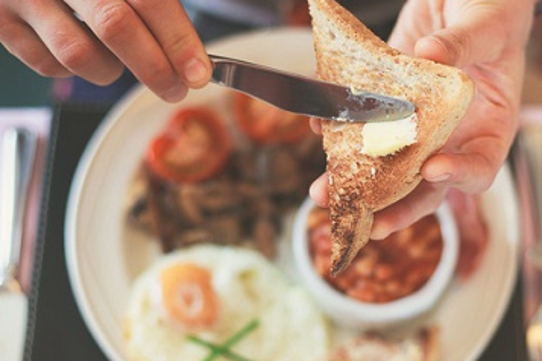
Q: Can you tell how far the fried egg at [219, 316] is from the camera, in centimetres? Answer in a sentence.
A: The camera sees the fried egg at [219, 316] at a depth of 69.1 centimetres.
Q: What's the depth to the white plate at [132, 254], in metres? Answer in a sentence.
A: Relative to the camera, the white plate at [132, 254] sits at a depth of 0.711 metres.
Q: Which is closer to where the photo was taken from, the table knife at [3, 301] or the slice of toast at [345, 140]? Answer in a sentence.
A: In this photo, of the table knife at [3, 301] and the slice of toast at [345, 140], the one closer to the camera is the slice of toast.
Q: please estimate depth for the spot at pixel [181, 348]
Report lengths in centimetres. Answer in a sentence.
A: The distance between the lens and the spot at pixel [181, 348] is 68.0 centimetres.
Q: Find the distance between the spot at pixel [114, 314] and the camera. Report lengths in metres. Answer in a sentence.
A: Looking through the camera, the spot at pixel [114, 314] is about 0.678 metres away.
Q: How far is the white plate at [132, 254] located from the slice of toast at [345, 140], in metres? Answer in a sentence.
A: The white plate at [132, 254] and the slice of toast at [345, 140] are 0.201 metres apart.
